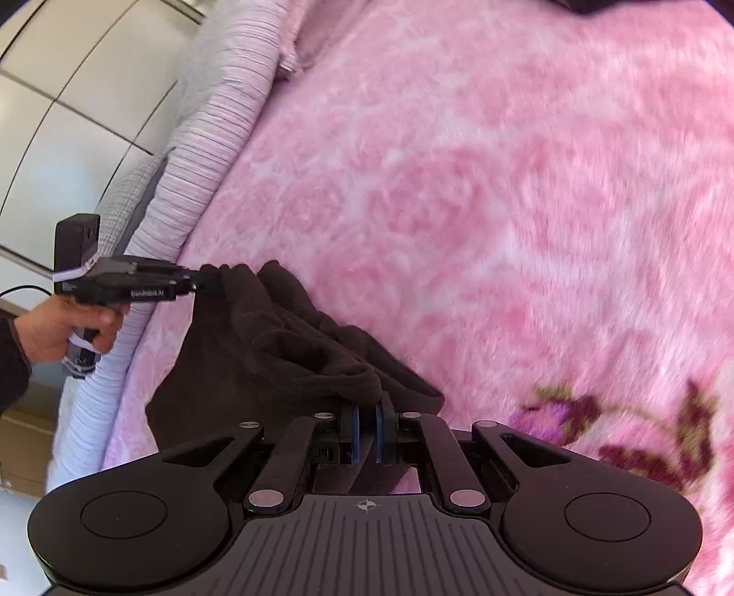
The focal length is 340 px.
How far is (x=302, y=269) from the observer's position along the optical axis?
14.85 inches

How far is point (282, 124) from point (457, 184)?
17.27 inches

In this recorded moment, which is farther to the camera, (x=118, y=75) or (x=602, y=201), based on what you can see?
(x=118, y=75)

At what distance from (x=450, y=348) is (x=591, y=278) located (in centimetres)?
11.0

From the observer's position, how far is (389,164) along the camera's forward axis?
0.34 meters

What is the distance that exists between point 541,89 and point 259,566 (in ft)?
1.25

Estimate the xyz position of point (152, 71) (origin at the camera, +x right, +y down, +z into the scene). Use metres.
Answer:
(-1.119, -1.346, 1.224)

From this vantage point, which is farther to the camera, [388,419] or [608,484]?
[388,419]

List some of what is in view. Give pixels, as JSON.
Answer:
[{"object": "dark brown garment", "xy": [257, 349]}]

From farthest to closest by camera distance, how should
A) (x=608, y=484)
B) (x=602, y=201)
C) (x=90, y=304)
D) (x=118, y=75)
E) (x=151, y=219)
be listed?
(x=118, y=75)
(x=151, y=219)
(x=90, y=304)
(x=602, y=201)
(x=608, y=484)

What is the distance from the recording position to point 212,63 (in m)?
0.51

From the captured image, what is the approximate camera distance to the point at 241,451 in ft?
0.24

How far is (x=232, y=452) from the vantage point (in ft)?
0.24

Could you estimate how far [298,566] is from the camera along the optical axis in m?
0.04

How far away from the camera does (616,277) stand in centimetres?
17.1

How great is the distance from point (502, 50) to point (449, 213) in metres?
0.25

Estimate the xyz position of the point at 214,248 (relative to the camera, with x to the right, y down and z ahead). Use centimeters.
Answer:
(-25.3, -12.6, 54.5)

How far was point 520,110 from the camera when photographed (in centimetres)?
25.3
